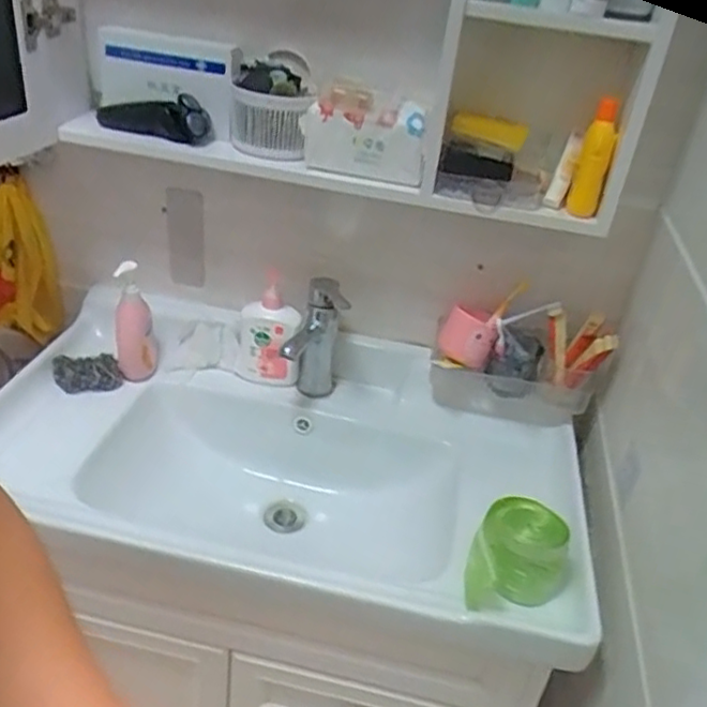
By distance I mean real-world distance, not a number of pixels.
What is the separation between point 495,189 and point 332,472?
490mm

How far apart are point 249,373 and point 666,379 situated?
59.2 cm

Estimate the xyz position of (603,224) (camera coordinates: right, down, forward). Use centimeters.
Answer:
(29.1, -15.0, 81.6)

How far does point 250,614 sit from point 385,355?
43.4 centimetres

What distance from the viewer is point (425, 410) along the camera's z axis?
108.1cm

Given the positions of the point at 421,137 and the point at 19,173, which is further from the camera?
the point at 19,173

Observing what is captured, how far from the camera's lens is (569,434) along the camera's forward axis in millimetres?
1021

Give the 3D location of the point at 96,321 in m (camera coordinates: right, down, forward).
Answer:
(-0.397, -0.049, 1.086)

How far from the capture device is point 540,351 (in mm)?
993

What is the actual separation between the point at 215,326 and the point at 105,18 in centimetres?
44.9

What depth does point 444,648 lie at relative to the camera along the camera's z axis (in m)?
0.787

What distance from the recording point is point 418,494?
3.453ft

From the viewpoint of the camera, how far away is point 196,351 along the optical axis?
111.5 cm

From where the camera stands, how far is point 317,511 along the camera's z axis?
3.478ft

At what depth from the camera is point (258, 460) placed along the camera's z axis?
107.9 centimetres

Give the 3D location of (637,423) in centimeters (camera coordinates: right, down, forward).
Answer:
(37.4, 9.2, 92.2)

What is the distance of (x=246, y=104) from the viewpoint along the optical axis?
0.882 metres

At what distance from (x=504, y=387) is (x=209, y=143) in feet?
1.755

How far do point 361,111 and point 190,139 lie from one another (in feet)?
0.752

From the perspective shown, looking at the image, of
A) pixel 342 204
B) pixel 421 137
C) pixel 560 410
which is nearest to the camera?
pixel 421 137

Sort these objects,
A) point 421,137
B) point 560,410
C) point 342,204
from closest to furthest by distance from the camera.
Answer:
1. point 421,137
2. point 342,204
3. point 560,410

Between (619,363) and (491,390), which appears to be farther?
(491,390)

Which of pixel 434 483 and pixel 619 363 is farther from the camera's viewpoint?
pixel 434 483
